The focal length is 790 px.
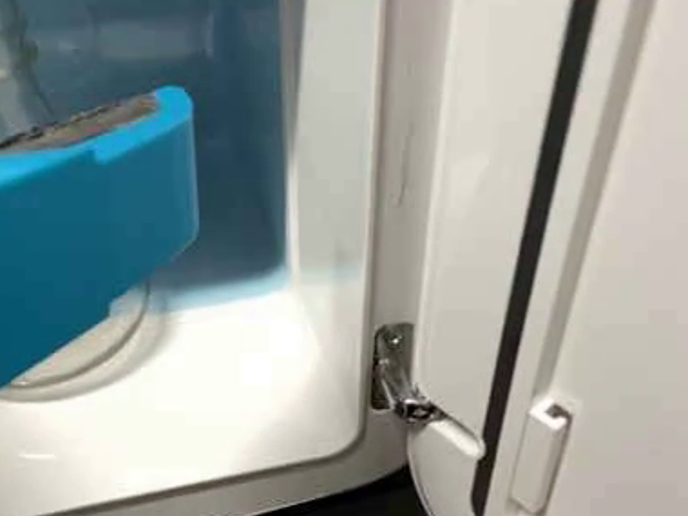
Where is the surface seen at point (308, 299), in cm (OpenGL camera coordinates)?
(-1.3, -1.6, -29.3)

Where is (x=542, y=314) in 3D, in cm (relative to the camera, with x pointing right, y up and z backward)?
(4.5, -1.3, -18.5)

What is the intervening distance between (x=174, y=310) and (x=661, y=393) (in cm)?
19.5

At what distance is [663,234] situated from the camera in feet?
0.528

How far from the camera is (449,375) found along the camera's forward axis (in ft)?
0.727

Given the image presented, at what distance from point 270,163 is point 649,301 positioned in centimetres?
18.6

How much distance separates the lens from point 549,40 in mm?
157

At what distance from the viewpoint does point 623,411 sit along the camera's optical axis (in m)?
0.186

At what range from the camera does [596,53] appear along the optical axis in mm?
150

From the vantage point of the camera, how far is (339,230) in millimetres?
238

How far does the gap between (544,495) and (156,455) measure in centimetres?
12.3

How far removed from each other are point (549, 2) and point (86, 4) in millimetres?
264

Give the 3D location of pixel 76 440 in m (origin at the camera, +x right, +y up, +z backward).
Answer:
(-0.091, -0.063, -0.262)

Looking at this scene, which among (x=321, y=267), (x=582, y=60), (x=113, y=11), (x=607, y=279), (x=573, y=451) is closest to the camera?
(x=582, y=60)

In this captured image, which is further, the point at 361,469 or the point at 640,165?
the point at 361,469

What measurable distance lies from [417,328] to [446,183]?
54mm

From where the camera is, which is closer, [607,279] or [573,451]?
[607,279]

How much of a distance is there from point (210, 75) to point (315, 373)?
7.18 inches

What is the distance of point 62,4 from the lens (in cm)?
35.2

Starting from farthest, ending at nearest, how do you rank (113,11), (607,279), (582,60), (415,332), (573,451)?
(113,11) → (415,332) → (573,451) → (607,279) → (582,60)

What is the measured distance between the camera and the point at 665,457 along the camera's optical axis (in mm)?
182

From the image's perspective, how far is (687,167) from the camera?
152mm
